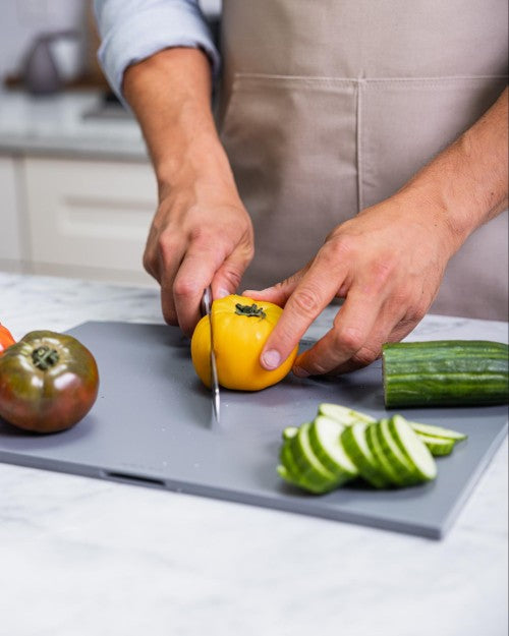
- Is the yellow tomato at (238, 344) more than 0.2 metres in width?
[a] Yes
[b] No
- b
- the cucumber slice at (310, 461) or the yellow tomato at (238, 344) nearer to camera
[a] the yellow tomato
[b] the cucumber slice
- b
